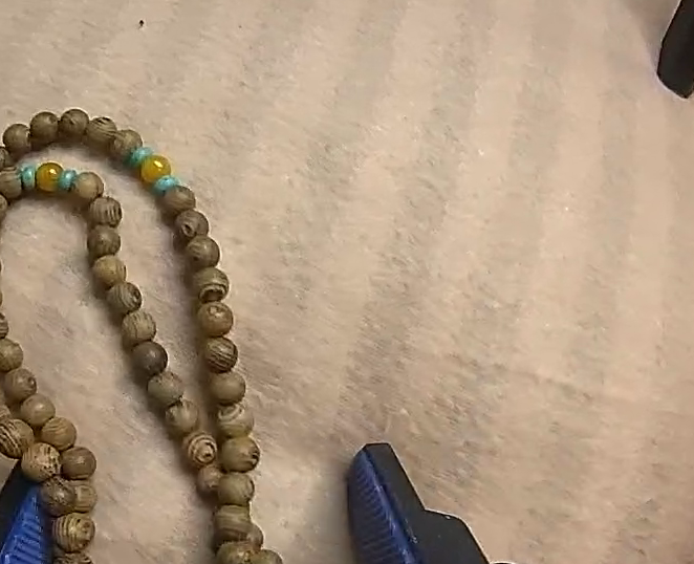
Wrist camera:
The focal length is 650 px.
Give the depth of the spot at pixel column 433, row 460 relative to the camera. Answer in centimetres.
10.3 centimetres, roughly.
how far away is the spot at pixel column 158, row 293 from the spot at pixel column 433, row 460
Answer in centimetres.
They're about 5.4 centimetres apart.
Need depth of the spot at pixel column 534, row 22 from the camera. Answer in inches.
Roughly 5.2 inches from the viewpoint.
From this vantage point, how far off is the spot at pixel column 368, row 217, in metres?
Close to 0.114 metres.
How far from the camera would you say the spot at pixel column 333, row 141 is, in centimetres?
It's 11.8 centimetres away.
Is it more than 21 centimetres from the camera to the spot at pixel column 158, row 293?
No
